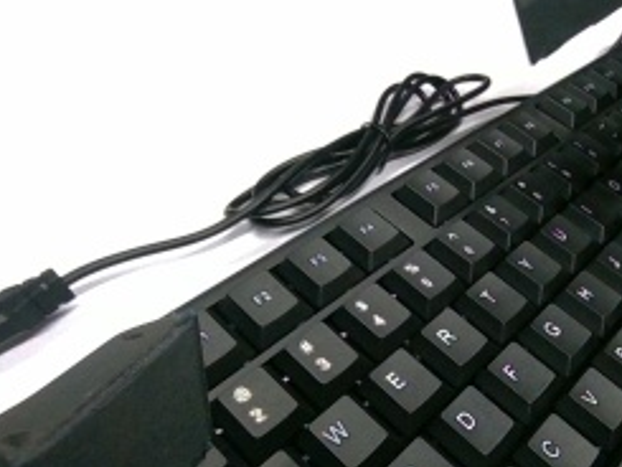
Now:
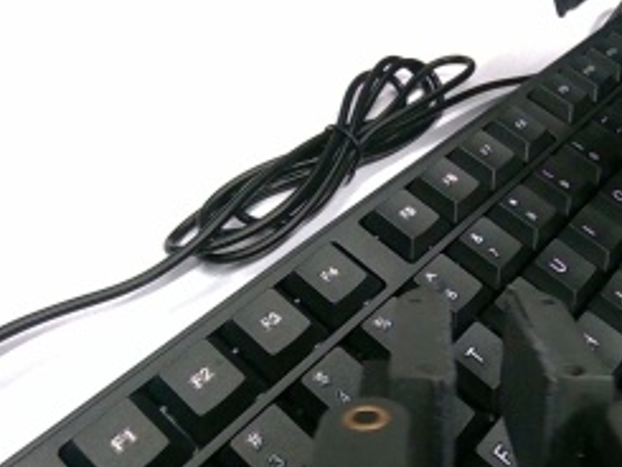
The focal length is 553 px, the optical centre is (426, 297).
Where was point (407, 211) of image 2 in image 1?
[432, 186]
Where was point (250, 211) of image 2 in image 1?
[295, 188]
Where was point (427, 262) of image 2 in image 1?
[449, 226]
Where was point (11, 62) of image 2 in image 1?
[95, 68]
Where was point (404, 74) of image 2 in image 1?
[428, 88]
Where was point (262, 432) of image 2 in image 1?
[313, 342]
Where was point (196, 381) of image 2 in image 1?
[258, 300]
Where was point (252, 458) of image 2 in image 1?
[304, 360]
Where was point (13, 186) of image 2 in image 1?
[98, 162]
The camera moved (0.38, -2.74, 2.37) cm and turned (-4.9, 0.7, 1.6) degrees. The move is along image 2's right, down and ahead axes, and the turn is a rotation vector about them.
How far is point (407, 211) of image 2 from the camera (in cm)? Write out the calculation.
Same point in image 1: (432, 186)
Lens distortion: small
With the camera's turn undone = (432, 186) rotated by (4.9, -0.7, -1.6) degrees = (421, 136)
Shift in y = 136 - 211 = -75 px
Pixels from centre = 136 - 297 = -161 px
Depth = (focal length × move down - pixels from centre × move ahead) / shift = (553 × (-2.74) - (-161) × 2.37) / (-75) = (-1515.22 - (-381.57)) / (-75) = -1133.65 / (-75) = 15.1 cm
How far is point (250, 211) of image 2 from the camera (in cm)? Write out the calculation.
Same point in image 1: (295, 188)
Lens distortion: small
With the camera's turn undone = (295, 188) rotated by (4.9, -0.7, -1.6) degrees = (281, 141)
Shift in y = 141 - 211 = -70 px
Pixels from centre = 141 - 297 = -156 px
Depth = (focal length × move down - pixels from centre × move ahead) / shift = (553 × (-2.74) - (-156) × 2.37) / (-70) = (-1515.22 - (-369.72)) / (-70) = -1145.5 / (-70) = 16.4 cm
